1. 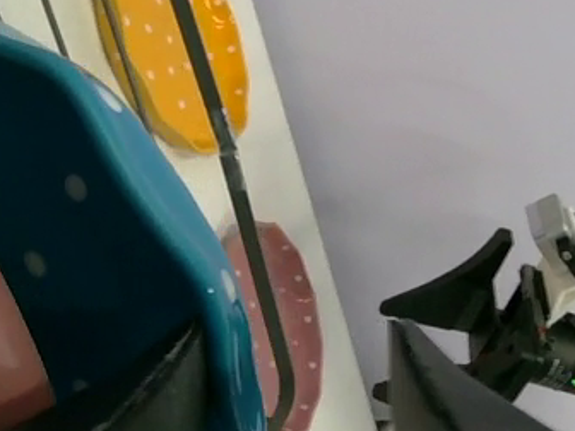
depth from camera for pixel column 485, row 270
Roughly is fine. 52 cm
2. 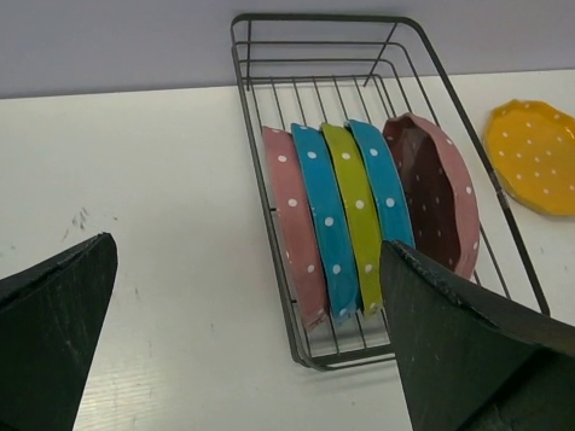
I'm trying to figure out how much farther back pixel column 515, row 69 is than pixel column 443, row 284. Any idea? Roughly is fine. 67 cm
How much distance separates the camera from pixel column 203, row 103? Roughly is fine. 61 cm
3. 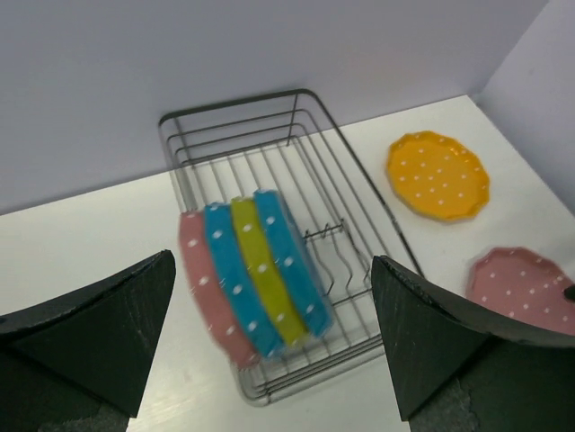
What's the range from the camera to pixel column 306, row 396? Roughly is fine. 45 cm
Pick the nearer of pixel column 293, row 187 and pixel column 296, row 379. Pixel column 296, row 379
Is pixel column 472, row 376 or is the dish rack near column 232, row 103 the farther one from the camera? The dish rack near column 232, row 103
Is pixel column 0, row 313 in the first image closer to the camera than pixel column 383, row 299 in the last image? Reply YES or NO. YES
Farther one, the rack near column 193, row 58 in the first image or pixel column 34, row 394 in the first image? The rack near column 193, row 58 in the first image
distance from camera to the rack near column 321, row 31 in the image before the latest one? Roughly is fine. 58 cm
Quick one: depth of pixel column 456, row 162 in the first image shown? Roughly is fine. 78 cm
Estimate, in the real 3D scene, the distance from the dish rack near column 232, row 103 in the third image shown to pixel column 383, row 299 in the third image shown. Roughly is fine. 45 cm
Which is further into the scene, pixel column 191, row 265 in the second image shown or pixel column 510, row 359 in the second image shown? Pixel column 191, row 265 in the second image shown
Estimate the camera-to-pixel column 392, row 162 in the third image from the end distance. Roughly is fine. 80 cm
